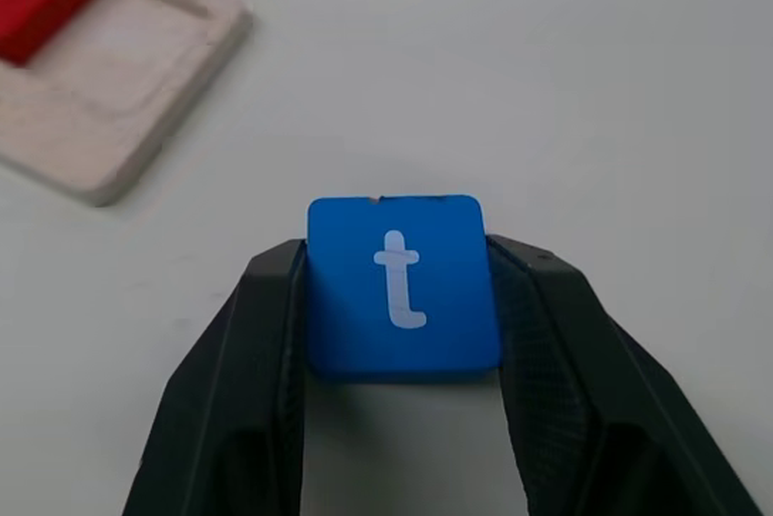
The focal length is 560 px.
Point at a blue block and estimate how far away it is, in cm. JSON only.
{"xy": [398, 286], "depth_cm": 9.1}
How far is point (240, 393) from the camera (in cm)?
6.2
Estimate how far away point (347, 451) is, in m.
0.09
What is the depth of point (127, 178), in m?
0.11
